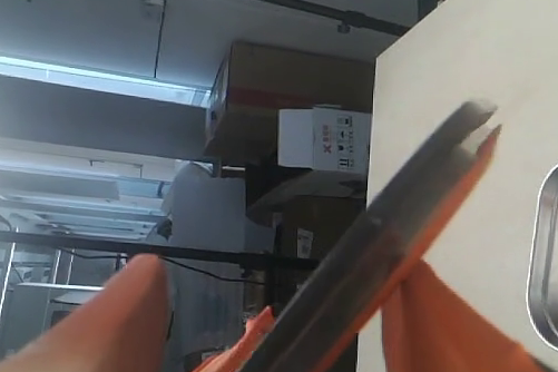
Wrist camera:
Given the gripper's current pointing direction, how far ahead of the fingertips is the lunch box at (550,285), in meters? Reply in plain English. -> The axial distance from the jaws to the lunch box at (550,285) is 0.285 meters.
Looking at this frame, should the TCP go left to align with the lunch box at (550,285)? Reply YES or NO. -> NO
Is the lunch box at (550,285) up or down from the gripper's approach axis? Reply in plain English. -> For pointing at the lunch box at (550,285), the required vertical shift in the gripper frame is down.
